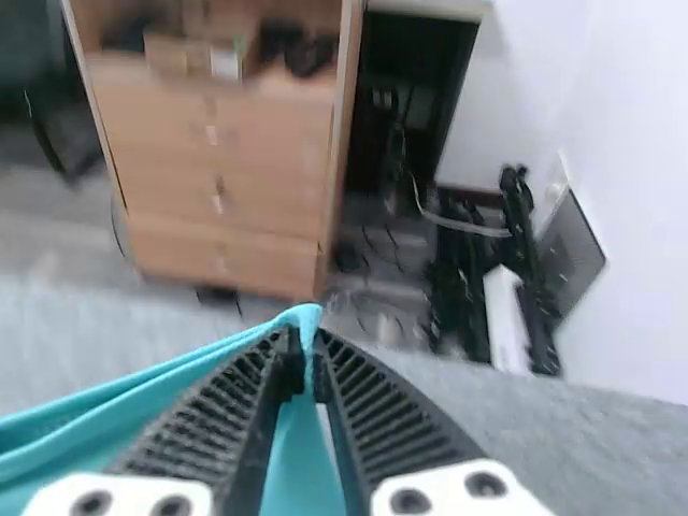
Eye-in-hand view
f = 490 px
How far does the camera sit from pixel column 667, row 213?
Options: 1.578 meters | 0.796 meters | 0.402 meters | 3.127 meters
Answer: 0.796 meters
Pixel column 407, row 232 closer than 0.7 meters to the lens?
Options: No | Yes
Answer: No
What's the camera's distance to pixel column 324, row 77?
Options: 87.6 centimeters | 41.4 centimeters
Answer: 87.6 centimeters
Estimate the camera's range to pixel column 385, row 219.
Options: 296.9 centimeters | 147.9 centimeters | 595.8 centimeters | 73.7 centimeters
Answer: 147.9 centimeters
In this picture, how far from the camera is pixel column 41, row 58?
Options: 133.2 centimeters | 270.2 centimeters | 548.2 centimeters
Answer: 133.2 centimeters
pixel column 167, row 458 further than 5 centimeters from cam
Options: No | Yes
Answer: Yes
